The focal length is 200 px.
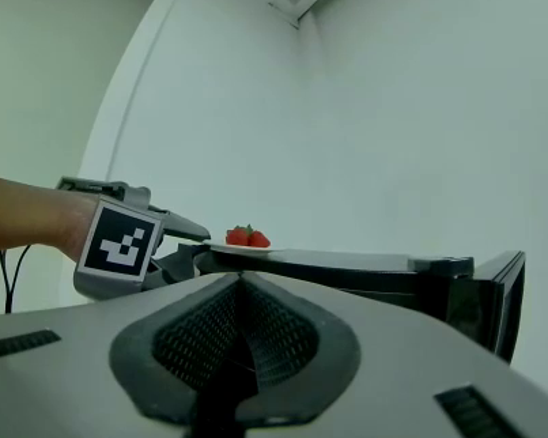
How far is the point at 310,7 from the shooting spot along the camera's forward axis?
111.1 cm

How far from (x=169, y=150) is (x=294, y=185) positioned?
0.626m

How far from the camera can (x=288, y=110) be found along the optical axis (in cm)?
107.3

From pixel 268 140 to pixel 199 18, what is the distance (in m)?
0.801

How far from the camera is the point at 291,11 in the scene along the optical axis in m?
1.141

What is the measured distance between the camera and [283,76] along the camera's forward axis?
1074 mm

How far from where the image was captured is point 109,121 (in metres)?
0.533

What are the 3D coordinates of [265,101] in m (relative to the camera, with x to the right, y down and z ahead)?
(-0.031, -0.615, 0.976)

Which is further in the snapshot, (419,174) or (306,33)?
(306,33)

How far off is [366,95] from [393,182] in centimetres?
47.7

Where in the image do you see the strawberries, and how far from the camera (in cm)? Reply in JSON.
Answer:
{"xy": [246, 237], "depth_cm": 31.7}

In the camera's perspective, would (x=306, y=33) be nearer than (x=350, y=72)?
No

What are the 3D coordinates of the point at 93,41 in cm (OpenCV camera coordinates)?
(-90.9, -85.8, 55.7)

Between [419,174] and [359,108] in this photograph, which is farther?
[359,108]

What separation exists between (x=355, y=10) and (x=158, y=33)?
123.6 cm

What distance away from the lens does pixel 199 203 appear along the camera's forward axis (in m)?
0.752

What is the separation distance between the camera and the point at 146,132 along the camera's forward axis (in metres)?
0.625

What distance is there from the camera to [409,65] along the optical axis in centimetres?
73.7
